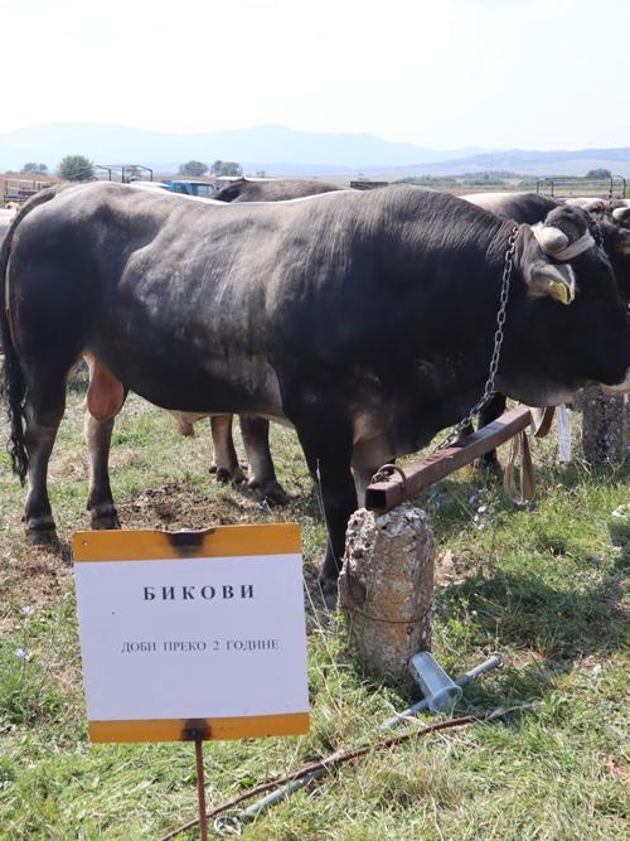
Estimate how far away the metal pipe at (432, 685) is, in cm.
389.7
